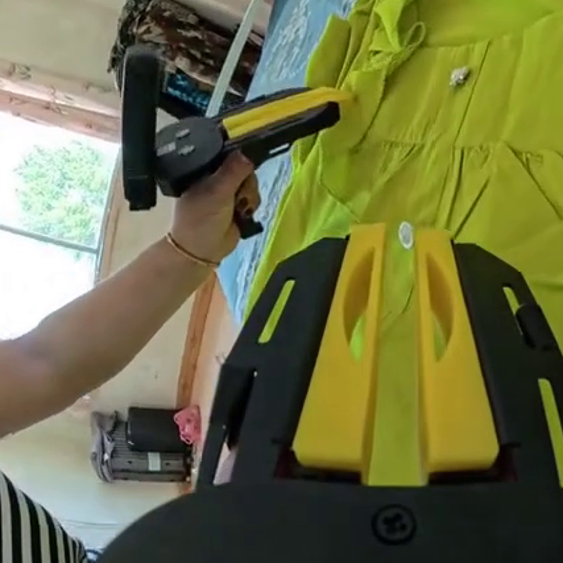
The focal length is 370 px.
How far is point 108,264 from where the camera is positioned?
2910mm

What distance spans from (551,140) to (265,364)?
6.91 inches

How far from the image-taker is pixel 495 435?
0.189 feet

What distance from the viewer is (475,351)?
7.1cm

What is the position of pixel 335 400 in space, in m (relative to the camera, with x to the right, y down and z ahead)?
(0.010, 0.023, 0.071)

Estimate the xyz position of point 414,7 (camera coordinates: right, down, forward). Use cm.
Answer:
(10.7, -25.0, 26.2)

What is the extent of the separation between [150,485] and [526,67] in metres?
4.27

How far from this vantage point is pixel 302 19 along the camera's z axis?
65.3 centimetres

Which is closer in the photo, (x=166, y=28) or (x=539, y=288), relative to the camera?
(x=539, y=288)

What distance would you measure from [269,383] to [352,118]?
300 mm

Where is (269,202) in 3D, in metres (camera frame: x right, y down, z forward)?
(-0.020, -0.117, 0.554)

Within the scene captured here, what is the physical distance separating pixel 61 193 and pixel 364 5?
3110 mm

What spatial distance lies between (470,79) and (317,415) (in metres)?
0.24

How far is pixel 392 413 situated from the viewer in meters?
0.23

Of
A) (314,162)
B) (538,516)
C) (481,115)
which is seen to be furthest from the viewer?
(314,162)

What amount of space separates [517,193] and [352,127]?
195mm

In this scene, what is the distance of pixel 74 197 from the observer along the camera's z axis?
2802mm

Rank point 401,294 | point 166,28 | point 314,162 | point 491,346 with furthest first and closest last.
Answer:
point 166,28 → point 314,162 → point 401,294 → point 491,346

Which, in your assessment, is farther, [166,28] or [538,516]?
[166,28]

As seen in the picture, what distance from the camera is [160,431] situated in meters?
3.35

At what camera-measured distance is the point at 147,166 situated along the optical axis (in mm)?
273

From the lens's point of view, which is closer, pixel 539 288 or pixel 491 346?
pixel 491 346

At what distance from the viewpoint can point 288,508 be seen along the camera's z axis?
52mm
